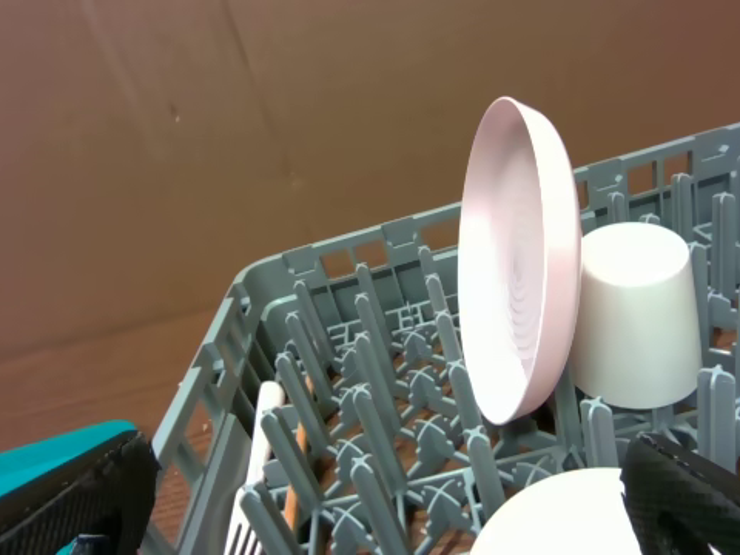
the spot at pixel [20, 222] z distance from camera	63.3 cm
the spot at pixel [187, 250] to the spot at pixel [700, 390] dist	57.6 cm
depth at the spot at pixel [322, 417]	38.6 cm
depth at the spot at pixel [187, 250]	64.2 cm
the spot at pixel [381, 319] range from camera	45.5 cm
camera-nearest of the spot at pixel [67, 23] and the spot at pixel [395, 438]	the spot at pixel [395, 438]
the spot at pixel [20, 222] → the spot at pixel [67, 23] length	25.2 cm
